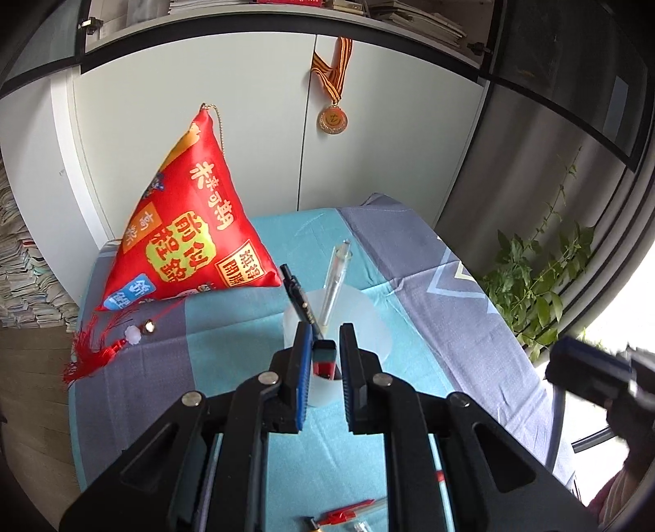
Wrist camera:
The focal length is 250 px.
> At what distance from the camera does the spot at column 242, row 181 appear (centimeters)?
53.6
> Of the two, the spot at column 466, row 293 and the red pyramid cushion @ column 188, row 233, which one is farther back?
spot at column 466, row 293
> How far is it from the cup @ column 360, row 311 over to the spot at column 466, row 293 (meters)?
0.236
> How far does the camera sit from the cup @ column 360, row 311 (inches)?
7.1
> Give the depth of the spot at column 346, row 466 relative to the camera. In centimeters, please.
17.1
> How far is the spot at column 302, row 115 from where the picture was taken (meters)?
0.467
